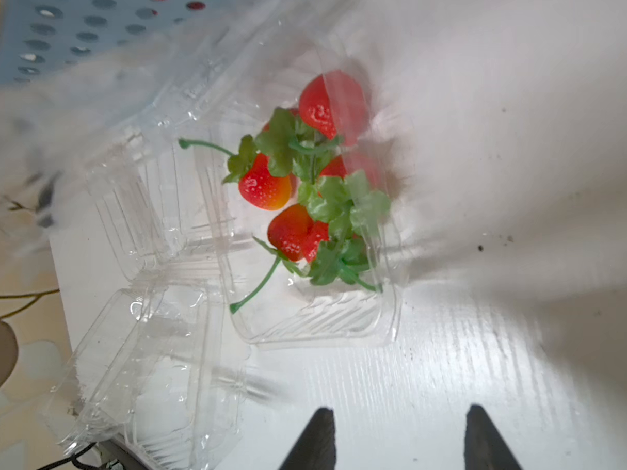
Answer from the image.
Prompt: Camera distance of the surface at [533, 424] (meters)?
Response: 0.103 m.

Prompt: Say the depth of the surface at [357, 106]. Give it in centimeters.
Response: 13.4 cm.

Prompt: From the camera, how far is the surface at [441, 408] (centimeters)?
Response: 12.9 cm.

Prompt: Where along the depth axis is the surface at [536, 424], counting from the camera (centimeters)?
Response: 10.2 cm.

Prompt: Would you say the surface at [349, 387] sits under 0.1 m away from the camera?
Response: No.

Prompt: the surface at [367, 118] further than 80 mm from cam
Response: Yes.

